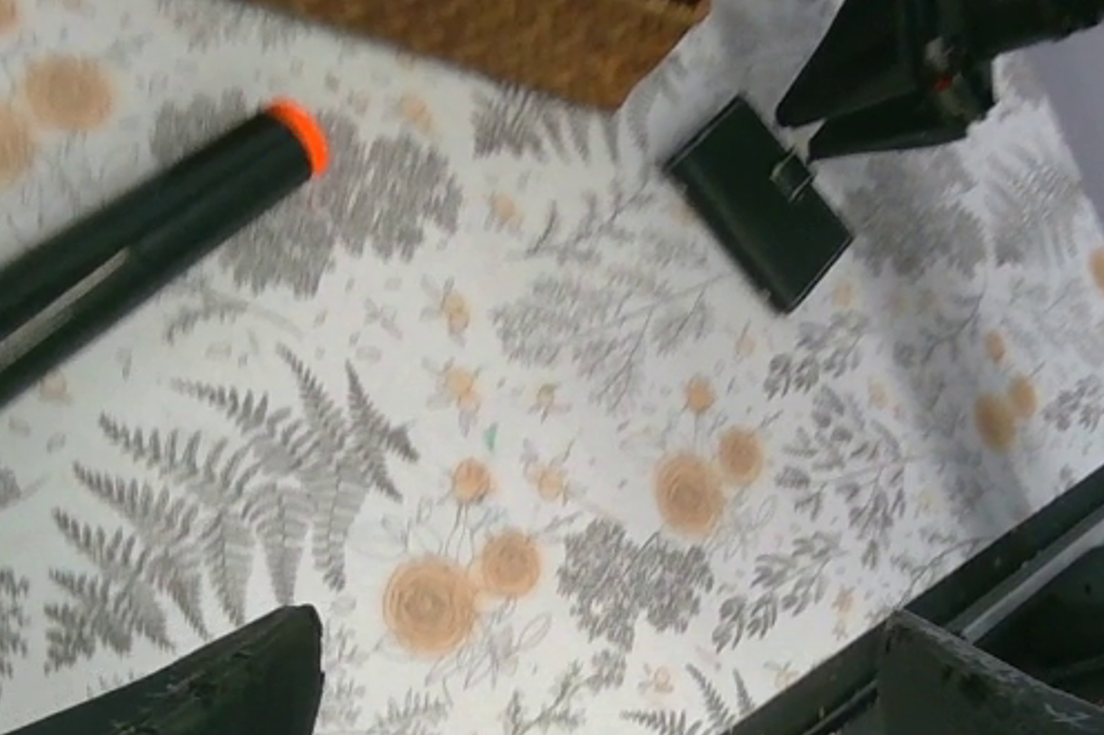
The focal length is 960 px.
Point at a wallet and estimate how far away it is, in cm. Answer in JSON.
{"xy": [742, 177], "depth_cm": 51.6}
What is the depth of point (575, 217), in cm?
47.2
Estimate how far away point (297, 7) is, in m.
0.404
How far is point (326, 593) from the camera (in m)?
0.369
